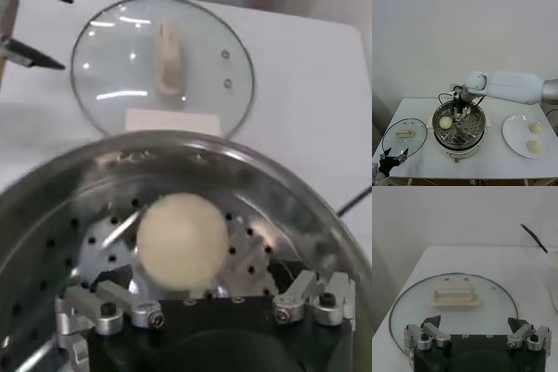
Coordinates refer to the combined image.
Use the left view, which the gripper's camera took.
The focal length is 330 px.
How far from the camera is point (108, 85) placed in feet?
1.60

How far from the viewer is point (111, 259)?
11.06 inches

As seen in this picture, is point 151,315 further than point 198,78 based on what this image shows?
No

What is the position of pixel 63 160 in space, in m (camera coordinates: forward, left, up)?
(0.225, 0.083, 0.017)

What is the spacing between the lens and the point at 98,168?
0.832 ft

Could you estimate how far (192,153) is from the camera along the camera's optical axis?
260mm

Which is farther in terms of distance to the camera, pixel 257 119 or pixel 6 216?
pixel 257 119

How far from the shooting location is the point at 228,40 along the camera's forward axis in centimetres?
54.1

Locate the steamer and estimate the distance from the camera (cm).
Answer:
[11,244], 24.5 cm

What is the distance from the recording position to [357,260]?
237mm

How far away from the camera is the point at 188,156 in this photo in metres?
0.27

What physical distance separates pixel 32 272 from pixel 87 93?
0.30m

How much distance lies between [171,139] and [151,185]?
0.06 m

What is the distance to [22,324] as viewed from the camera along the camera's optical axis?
254 millimetres

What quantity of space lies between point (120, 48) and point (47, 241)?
1.141 ft

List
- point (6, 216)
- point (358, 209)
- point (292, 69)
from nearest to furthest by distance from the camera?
point (6, 216), point (358, 209), point (292, 69)

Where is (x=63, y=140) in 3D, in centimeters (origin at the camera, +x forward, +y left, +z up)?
(45.5, 16.7, 6.1)

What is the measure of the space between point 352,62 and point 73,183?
53.9cm
